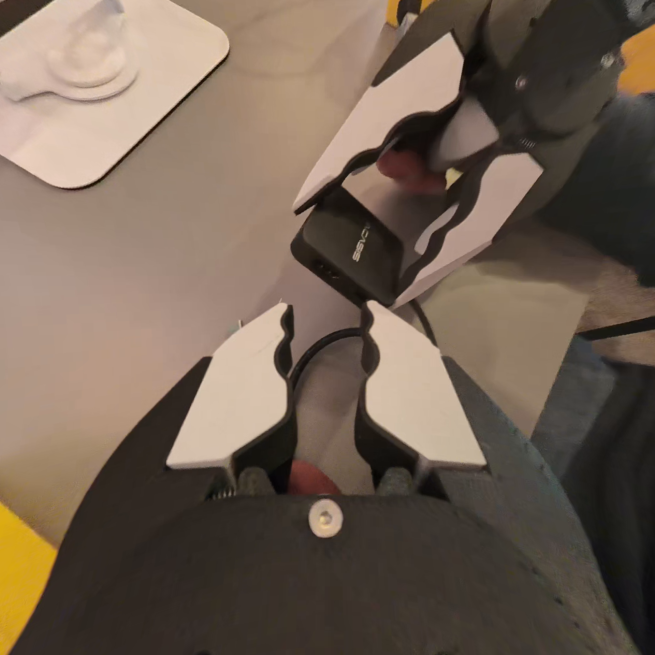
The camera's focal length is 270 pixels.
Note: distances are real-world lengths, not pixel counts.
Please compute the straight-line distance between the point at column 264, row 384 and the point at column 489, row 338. 21.2 centimetres
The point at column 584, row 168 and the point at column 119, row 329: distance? 37.8 centimetres
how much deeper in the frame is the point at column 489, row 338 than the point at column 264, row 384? 14.7 centimetres
